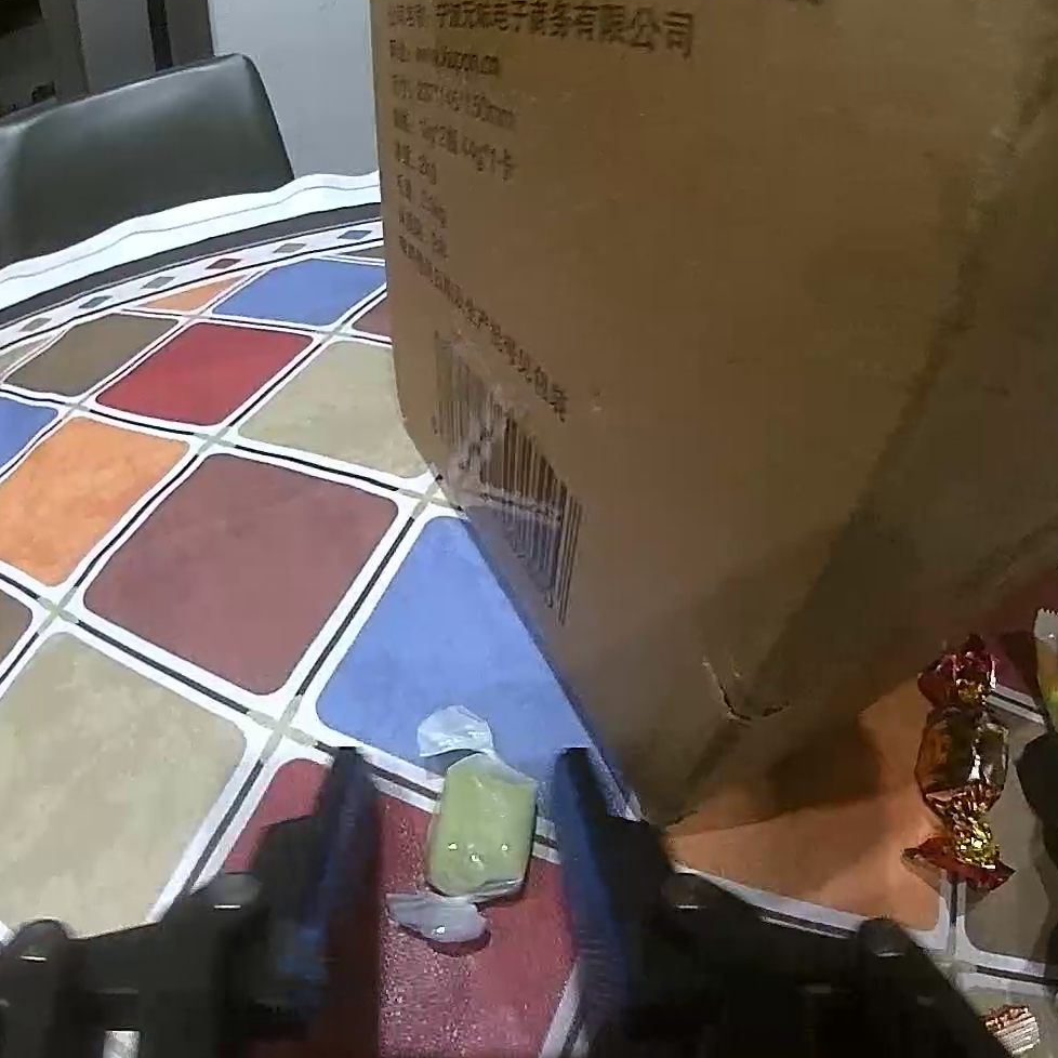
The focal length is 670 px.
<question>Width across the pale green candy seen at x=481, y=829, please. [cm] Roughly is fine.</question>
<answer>Best guess: 2 centimetres.</answer>
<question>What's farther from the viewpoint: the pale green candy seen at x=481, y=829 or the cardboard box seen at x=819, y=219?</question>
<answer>It would be the pale green candy.</answer>
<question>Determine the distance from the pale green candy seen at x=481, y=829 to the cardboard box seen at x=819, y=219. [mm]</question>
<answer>I get 104 millimetres.</answer>
